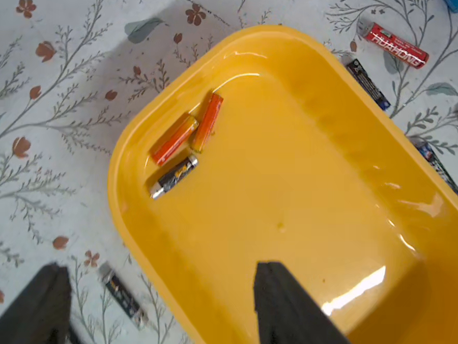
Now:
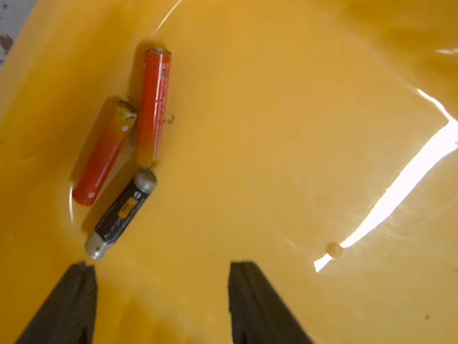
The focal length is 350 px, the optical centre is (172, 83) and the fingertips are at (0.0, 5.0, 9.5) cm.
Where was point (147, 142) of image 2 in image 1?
[201, 139]
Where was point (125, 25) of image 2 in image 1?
[203, 81]
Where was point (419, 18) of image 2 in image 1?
[333, 111]
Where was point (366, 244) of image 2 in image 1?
[299, 225]
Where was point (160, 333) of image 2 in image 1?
[177, 257]
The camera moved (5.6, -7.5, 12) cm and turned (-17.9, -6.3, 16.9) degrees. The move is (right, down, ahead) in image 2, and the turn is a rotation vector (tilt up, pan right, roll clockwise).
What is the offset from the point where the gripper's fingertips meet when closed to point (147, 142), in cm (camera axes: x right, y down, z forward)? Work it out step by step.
Match in image 1: (201, 139)
Lens distortion: small
Without the rotation = (201, 139) rotated by (17.9, 6.3, -16.9) degrees = (239, 13)
Disparity in y = 13 - 142 = -129 px
Pixels from centre = 13 - 83 = -70 px
Depth = (focal length · move down - pixels from centre · move ahead) / disparity = (350 · (-7.5) - (-70) · 12) / (-129) = (-2625 - (-840)) / (-129) = -1785 / (-129) = 13.8 cm
Right of the camera = (x - centre x) · depth / focal length = (147 - 172) · 13.8 / 350 = -1.0 cm
Down from the camera = (y - centre y) · depth / focal length = (142 - 83) · 13.8 / 350 = 2.3 cm
From the fingertips = (right, down, depth) - fingertips = (-1.0, 2.3, 13.8) - (0.0, 5.0, 9.5) = (-1.0, -2.7, 4.3) cm
If I closed now, would that point be between the fingertips? no
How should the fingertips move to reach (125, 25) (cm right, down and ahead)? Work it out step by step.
Match in image 1: (203, 81)
Lens distortion: small
Without the rotation = (203, 81) rotated by (17.9, 6.3, -16.9) degrees = (226, -48)
Disparity in x = 226 - 125 = 101 px
Pixels from centre = 226 - 172 = 54 px
Depth = (focal length · move right - pixels from centre · move ahead) / disparity = (350 · 5.6 - 54 · 12) / 101 = (1960 - 648) / 101 = 1312 / 101 = 13.0 cm
Right of the camera ≈ -1.8 cm
Down from the camera ≈ -2.0 cm
From the fingertips = (right, down, depth) - fingertips = (-1.8, -2.0, 13.0) - (0.0, 5.0, 9.5) = (-1.8, -7.0, 3.5) cm
If I closed now, would that point be between the fingertips? no
